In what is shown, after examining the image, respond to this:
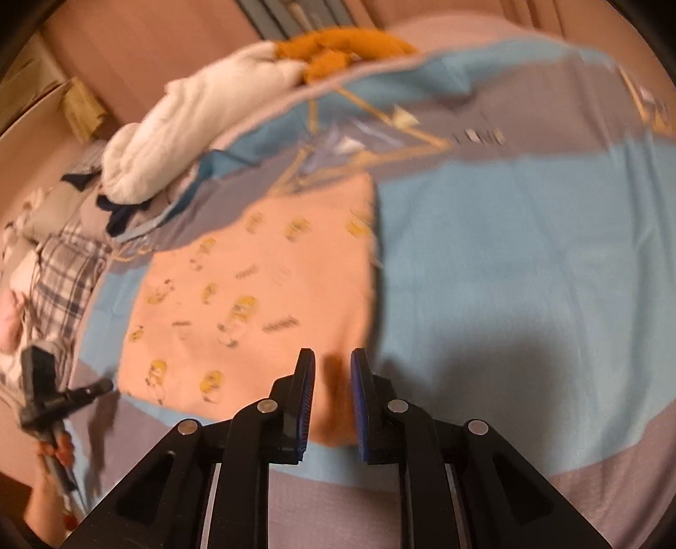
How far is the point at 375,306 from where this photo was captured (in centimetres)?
17.2

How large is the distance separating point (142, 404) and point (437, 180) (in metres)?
0.392

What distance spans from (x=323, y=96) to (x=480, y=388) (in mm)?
375

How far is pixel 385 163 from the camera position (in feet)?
0.870

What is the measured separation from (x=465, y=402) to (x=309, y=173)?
0.990 ft

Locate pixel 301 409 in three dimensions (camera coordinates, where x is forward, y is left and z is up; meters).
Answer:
(0.074, 0.011, -0.042)

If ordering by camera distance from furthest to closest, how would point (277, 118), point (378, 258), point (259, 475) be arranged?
point (277, 118)
point (378, 258)
point (259, 475)

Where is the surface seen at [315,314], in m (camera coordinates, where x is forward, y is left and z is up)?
(0.168, 0.015, -0.025)

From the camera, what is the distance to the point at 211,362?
186mm

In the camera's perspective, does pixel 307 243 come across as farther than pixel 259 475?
Yes

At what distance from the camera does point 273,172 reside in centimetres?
36.8

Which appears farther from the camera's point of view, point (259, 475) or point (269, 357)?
point (269, 357)

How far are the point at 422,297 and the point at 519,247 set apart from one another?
7.8 centimetres

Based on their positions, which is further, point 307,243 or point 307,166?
point 307,166

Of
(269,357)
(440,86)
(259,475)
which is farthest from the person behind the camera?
(440,86)

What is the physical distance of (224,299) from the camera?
9.09 inches

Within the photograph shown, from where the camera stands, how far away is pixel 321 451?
0.128m

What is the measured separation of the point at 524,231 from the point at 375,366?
140mm

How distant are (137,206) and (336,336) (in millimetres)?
725

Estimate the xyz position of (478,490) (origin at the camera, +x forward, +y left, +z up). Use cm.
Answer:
(4.1, -3.4, -5.2)

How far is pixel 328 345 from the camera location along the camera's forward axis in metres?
0.148

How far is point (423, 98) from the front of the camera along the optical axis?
0.281 m

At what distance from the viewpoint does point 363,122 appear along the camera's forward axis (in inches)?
13.00
